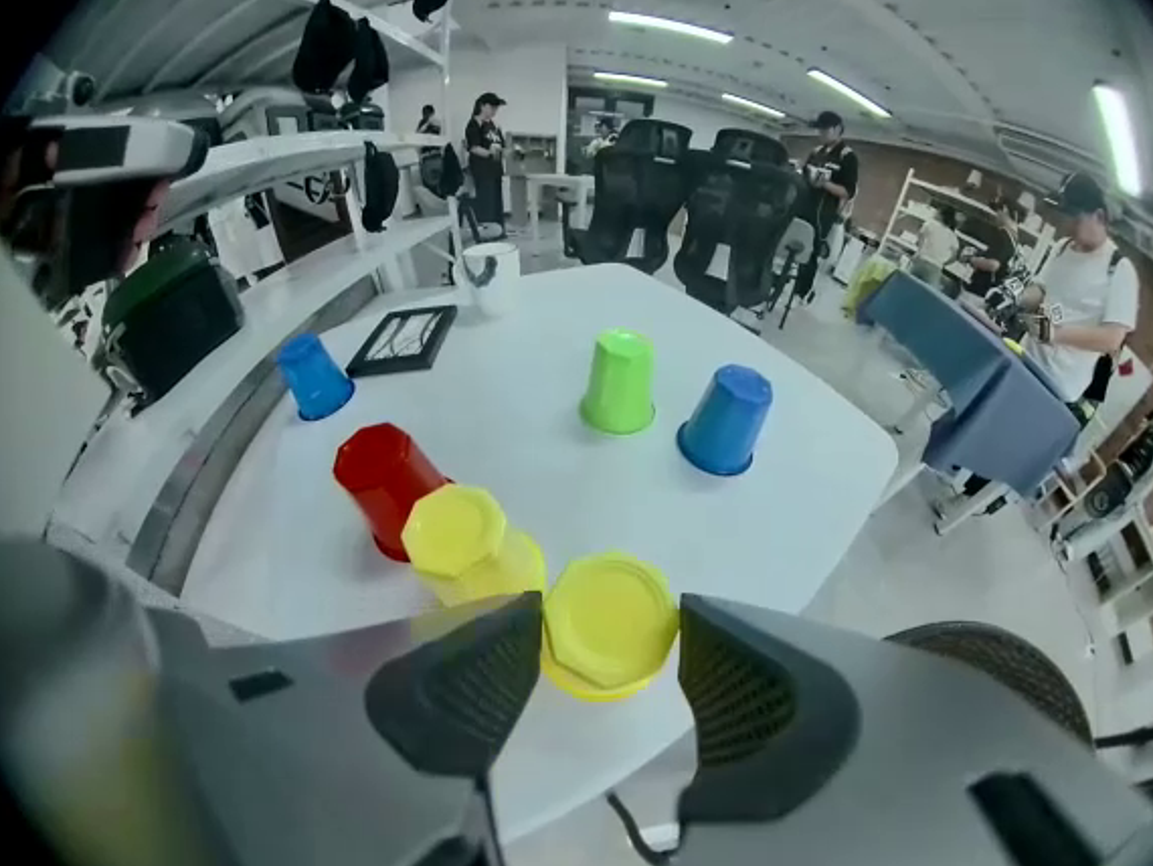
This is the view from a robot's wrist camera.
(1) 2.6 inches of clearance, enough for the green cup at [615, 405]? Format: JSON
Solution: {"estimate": true}
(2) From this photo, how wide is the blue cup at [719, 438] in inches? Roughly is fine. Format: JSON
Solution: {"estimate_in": 2}
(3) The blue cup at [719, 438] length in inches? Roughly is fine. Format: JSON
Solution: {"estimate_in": 3}
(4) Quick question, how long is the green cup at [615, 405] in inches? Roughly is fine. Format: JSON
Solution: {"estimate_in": 4}
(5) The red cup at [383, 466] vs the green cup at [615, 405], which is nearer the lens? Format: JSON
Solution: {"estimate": "red cup"}
